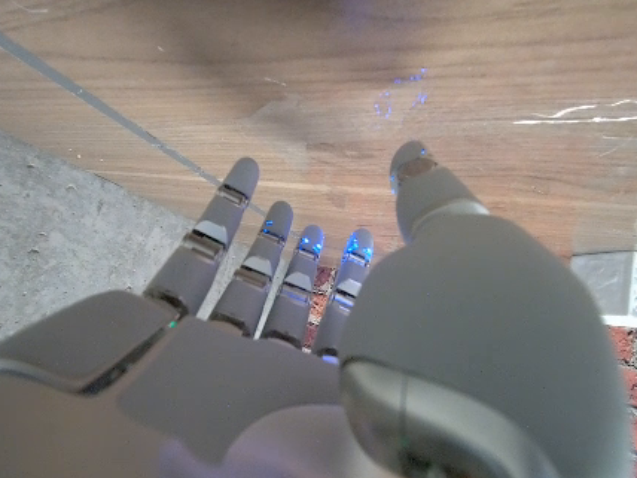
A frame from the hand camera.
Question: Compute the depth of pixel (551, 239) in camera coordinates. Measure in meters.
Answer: Around 0.305 m

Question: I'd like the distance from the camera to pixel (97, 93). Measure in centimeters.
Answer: Around 22.5 cm

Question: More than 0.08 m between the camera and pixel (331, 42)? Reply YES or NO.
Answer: YES

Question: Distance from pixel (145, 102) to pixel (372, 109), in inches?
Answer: Around 6.0 in

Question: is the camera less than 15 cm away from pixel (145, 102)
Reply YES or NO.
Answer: NO

